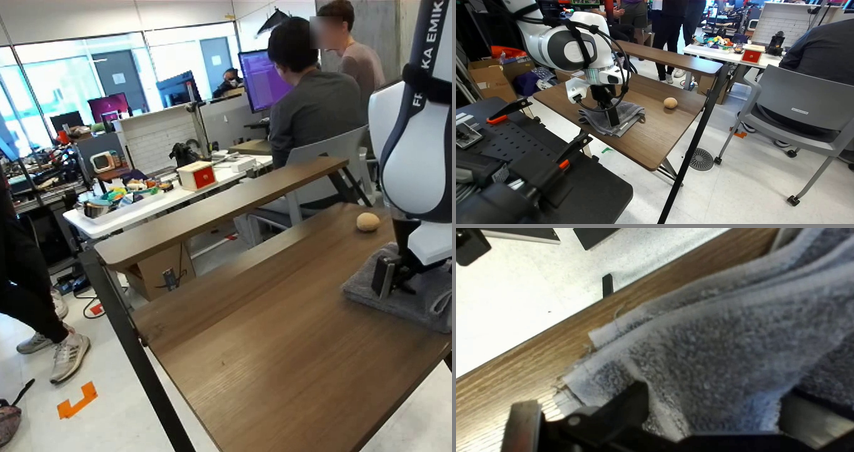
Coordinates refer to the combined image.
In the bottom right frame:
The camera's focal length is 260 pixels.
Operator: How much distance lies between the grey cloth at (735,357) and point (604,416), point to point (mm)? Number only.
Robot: 63
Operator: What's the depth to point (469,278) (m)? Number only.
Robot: 0.980
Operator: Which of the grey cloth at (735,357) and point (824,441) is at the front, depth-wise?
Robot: point (824,441)
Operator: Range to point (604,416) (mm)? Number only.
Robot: 105
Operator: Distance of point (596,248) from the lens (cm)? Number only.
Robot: 88.0
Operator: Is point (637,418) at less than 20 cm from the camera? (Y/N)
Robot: Y.
